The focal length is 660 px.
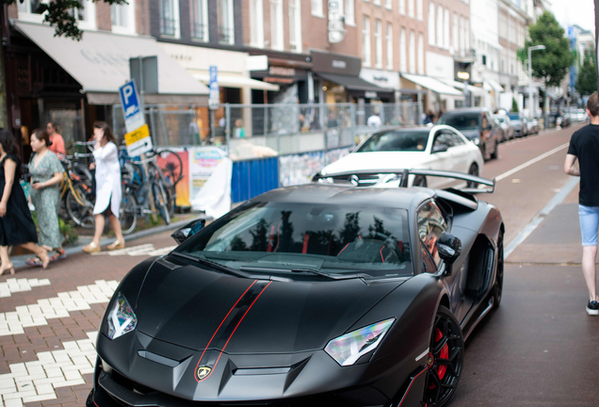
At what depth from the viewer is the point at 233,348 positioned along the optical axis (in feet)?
9.90

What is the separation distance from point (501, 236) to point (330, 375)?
350 centimetres

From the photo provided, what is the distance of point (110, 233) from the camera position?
10.9 meters

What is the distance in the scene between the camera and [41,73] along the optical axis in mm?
16547

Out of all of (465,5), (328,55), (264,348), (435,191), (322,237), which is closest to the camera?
(264,348)

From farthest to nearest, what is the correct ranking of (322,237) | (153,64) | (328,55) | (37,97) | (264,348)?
(328,55) → (37,97) → (153,64) → (322,237) → (264,348)

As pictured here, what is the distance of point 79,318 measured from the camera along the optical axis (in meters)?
6.03

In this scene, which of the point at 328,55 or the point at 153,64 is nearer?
the point at 153,64

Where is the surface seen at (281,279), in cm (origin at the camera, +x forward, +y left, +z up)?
(357, 10, -41)

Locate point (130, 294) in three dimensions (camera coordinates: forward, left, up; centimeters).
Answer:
(368, 94, -51)

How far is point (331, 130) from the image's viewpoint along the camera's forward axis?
1797cm

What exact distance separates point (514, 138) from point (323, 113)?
88.3ft

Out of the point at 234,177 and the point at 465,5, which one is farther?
the point at 465,5

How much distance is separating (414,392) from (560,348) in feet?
7.10

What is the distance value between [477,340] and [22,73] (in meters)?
14.5

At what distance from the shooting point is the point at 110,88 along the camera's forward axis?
16.3 meters

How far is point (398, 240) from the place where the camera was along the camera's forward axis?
3.96 meters

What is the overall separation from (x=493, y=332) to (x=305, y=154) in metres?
11.4

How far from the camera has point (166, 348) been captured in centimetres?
311

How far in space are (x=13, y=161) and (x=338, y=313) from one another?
228 inches

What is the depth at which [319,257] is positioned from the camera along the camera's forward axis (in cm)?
398

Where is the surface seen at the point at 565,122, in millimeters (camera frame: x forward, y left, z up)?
(61875, -24970, 7557)

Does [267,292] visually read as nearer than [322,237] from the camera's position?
Yes
